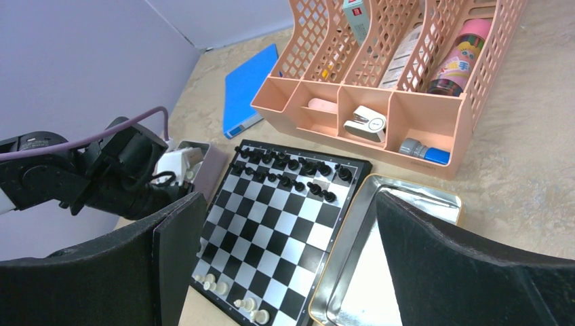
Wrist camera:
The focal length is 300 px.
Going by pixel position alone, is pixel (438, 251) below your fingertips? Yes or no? yes
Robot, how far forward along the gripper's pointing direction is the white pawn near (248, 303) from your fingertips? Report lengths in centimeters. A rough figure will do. 3
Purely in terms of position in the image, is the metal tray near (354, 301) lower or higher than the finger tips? lower
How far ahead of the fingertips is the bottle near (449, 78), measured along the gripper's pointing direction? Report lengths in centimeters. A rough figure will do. 24
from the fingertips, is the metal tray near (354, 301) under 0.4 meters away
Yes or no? yes
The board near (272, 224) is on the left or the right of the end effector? left
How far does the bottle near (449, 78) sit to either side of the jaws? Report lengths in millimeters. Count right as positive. +204
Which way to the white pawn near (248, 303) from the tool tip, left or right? left
